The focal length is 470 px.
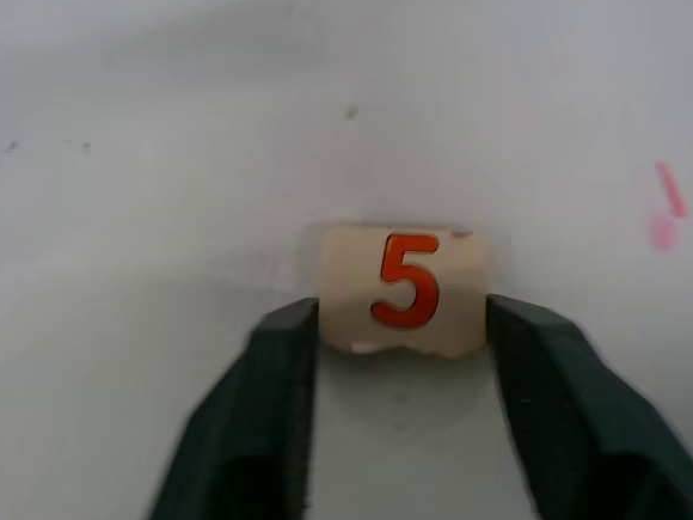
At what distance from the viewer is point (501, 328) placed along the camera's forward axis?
8.7 cm

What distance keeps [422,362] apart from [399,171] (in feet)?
0.152

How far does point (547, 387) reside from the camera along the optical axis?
69mm

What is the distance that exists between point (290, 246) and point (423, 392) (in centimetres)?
4.5

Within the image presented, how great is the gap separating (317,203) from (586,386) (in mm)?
73

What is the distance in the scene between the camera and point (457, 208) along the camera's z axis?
0.112m

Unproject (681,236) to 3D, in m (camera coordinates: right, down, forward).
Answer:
(0.079, -0.006, 0.108)

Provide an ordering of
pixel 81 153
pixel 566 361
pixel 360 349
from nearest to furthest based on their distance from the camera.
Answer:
pixel 566 361
pixel 360 349
pixel 81 153

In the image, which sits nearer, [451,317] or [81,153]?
[451,317]

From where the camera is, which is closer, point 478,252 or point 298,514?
point 298,514

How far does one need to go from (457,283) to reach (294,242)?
39 mm

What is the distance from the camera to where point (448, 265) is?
0.102 meters

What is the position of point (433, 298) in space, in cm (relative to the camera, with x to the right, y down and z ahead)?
(1.9, 0.8, 10.0)

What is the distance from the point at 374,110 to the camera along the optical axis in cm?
12.0

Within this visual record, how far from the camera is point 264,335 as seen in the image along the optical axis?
0.077m

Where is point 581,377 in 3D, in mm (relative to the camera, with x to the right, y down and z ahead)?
(33, 16, 65)

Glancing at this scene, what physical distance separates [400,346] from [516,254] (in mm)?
34

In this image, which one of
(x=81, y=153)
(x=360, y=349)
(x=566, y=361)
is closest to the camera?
(x=566, y=361)

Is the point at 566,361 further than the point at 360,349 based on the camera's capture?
No

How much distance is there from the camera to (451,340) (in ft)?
0.325

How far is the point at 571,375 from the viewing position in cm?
6.5

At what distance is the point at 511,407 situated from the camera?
0.081 m
